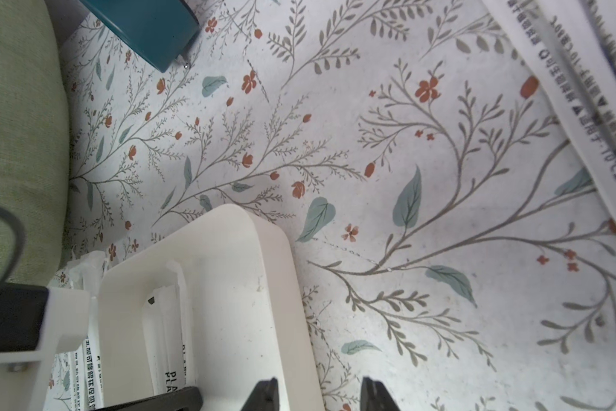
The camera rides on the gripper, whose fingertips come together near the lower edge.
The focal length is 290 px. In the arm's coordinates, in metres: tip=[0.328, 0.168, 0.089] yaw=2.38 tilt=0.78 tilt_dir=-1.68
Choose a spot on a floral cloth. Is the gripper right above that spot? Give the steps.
Floral cloth: at (354, 111)
Where the gripper would land: (391, 348)
Offset right in the image: about -0.019 m
Offset up in the image: about 0.136 m
Image right, in the arm's axes = (cos(yaw), sin(yaw)) = (cos(2.38), sin(2.38)) = (-0.724, 0.690)
Image up, in the arm's axes = (-sin(yaw), cos(yaw)) = (-0.690, -0.724)
Move = offset right * image right + offset up * image up = -0.019 * (-0.724, 0.690) + 0.136 * (-0.690, -0.724) = (-0.080, -0.112) m
New position = tip + move = (0.328, 0.168) + (-0.080, -0.112) = (0.248, 0.056) m
Distance to move = sqrt((-0.080)^2 + (-0.112)^2) = 0.138 m
Lined up (within 0.02 m)? 0.138 >= 0.02, so no
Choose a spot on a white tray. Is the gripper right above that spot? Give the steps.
White tray: at (232, 250)
Where the gripper would land: (391, 348)
Offset right in the image: about -0.124 m
Offset up in the image: about 0.056 m
Image right, in the arm's axes = (cos(yaw), sin(yaw)) = (cos(2.38), sin(2.38)) = (-0.724, 0.690)
Image up, in the arm's axes = (-sin(yaw), cos(yaw)) = (-0.690, -0.724)
Move = offset right * image right + offset up * image up = -0.124 * (-0.724, 0.690) + 0.056 * (-0.690, -0.724) = (0.051, -0.126) m
New position = tip + move = (0.328, 0.168) + (0.051, -0.126) = (0.379, 0.042) m
Distance to move = sqrt(0.051^2 + (-0.126)^2) = 0.136 m
Lined up (within 0.02 m)? 0.136 >= 0.02, so no
